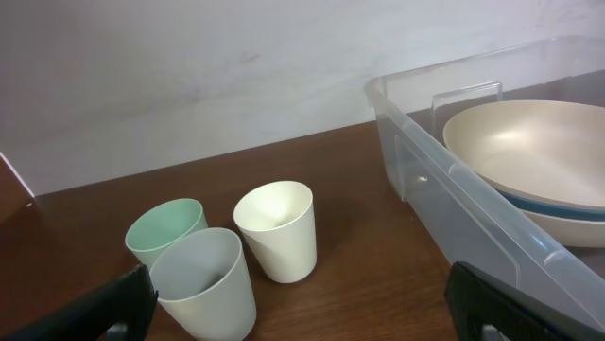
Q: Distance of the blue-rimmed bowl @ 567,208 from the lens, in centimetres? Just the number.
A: 24.6
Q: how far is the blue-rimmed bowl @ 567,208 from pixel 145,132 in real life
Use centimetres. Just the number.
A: 63.9
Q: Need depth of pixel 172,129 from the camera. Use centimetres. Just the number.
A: 59.9
